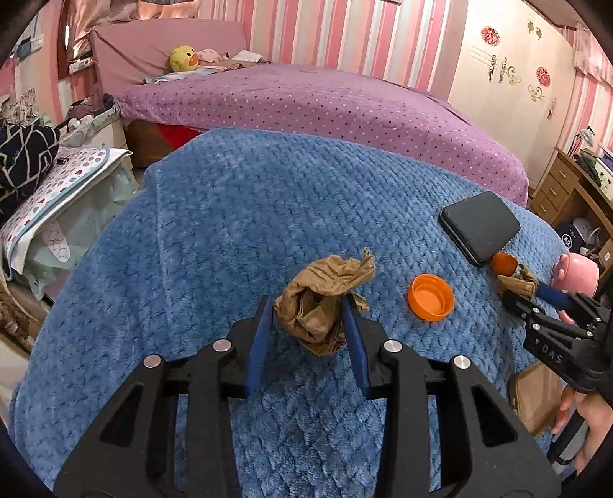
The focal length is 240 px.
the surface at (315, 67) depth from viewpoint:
172 cm
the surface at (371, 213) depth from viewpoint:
23 cm
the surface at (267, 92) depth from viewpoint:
77 cm
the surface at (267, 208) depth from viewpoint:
22 cm
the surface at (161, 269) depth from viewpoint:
16 cm
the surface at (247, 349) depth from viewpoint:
7 cm
